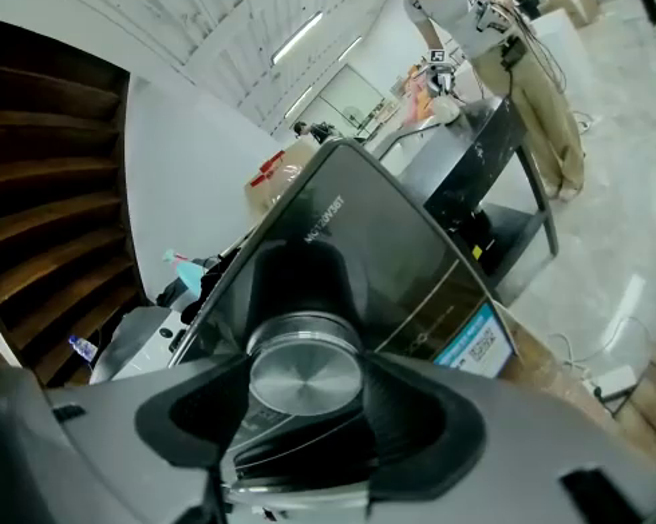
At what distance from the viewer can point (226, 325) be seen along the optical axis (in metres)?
0.101

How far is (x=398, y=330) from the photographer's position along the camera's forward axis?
11.5 centimetres

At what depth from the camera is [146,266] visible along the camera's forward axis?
1384mm

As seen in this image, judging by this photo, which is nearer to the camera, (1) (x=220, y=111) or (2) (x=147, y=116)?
(2) (x=147, y=116)

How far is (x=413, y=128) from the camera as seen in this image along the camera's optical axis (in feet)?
3.035

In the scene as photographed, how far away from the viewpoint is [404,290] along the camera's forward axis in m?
0.107

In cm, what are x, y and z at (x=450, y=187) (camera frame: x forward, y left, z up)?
(49.0, -33.3, 19.5)

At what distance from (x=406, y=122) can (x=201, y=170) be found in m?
2.471

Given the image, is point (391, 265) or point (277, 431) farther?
point (277, 431)

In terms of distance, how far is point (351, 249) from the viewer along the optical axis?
0.097 metres

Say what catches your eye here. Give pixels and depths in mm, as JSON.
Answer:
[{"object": "round brushed-metal dial", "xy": [307, 373], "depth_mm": 101}]

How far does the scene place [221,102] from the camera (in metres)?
1.605

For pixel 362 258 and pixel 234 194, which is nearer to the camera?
pixel 362 258

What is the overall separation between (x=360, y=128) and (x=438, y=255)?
6.838 metres

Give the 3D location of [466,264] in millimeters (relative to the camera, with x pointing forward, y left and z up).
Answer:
(110, -82, -2)

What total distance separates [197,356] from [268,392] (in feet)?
0.170

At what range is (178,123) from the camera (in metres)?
1.077

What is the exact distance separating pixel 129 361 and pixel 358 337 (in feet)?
2.390
